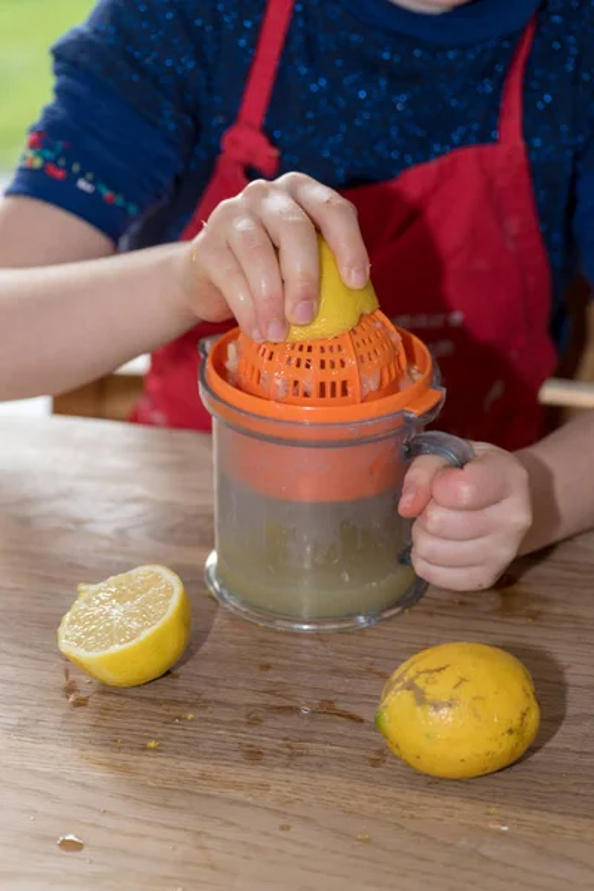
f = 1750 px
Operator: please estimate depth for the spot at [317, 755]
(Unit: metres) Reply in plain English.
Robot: Looking through the camera, the spot at [317, 755] is about 0.835 m away.
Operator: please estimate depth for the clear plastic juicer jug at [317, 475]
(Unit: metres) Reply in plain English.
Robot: Looking through the camera, the clear plastic juicer jug at [317, 475] is about 0.891 m away.
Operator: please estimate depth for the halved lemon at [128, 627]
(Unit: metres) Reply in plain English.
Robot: Looking through the camera, the halved lemon at [128, 627] is about 0.872 m away.
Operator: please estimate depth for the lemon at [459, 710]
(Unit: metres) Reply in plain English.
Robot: Looking through the camera, the lemon at [459, 710] is about 0.808 m away.
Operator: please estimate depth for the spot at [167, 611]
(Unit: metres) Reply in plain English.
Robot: Looking through the camera, the spot at [167, 611] is about 0.878 m away.
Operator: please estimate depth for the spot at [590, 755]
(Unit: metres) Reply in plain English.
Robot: Looking through the camera, the spot at [590, 755] is about 0.837 m away.
